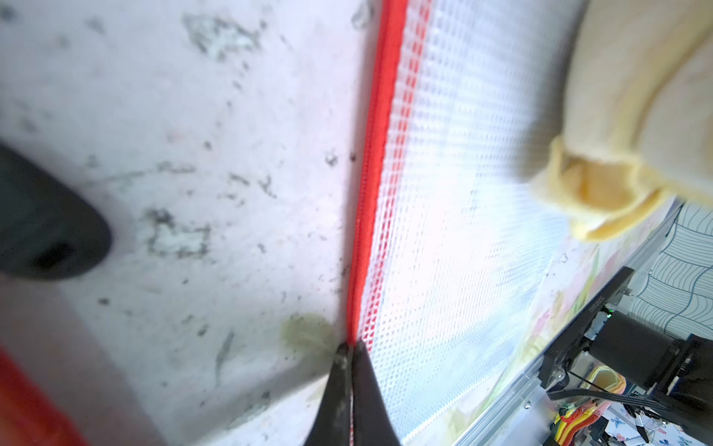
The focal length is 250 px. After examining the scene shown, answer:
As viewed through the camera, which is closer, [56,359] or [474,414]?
[56,359]

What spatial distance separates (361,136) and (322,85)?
0.048 ft

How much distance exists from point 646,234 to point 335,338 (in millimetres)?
484

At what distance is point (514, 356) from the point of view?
217mm

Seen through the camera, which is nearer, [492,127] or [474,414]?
[492,127]

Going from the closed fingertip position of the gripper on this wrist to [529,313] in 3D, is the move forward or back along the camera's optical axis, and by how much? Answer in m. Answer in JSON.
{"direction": "forward", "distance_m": 0.091}

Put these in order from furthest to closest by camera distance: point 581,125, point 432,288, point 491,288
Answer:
point 491,288, point 432,288, point 581,125

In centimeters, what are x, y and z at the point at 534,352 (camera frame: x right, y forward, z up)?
(18.7, 25.3, -12.8)

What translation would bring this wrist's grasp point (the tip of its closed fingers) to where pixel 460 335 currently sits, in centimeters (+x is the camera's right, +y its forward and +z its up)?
(5.8, 3.8, -0.9)

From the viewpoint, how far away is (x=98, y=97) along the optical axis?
3.9 cm

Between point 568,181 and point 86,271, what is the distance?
5.11 inches

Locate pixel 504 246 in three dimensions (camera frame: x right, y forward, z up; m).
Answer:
(0.073, 0.120, -0.013)

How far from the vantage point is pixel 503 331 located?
169 millimetres

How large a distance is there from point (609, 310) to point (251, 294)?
16.63 inches

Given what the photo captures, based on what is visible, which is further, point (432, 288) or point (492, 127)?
point (432, 288)

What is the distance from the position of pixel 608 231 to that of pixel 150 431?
0.165 meters

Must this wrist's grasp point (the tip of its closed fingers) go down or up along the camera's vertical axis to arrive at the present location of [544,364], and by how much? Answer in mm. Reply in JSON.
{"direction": "down", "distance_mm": 107}

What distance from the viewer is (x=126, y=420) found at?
60 millimetres

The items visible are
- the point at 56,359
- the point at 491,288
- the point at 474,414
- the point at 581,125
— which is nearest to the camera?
the point at 56,359

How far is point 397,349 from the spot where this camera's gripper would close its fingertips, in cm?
2.4

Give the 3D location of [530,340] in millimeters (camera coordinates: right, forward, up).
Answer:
(163, 227, -105)

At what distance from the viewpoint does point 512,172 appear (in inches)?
3.78

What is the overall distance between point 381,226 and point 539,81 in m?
0.068

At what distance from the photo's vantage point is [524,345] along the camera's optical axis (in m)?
0.223

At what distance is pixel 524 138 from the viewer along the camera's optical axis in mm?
90

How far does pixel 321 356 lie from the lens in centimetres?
8.8

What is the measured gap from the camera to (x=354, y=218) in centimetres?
7.2
